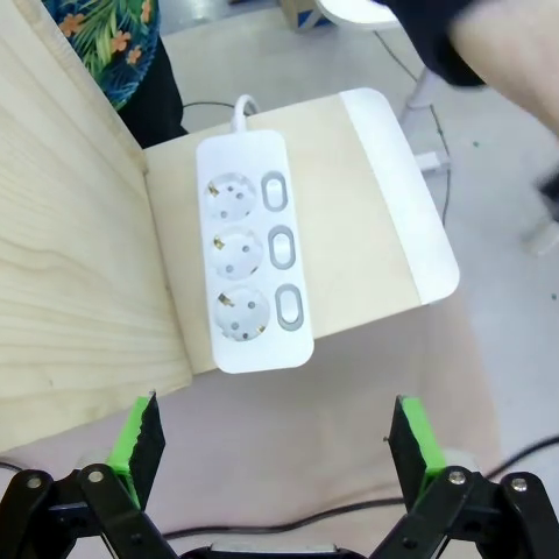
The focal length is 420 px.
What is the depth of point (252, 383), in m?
0.368
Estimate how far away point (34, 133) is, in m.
0.149
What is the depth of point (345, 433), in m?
0.356
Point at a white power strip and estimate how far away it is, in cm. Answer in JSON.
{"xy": [256, 296], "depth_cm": 28.7}
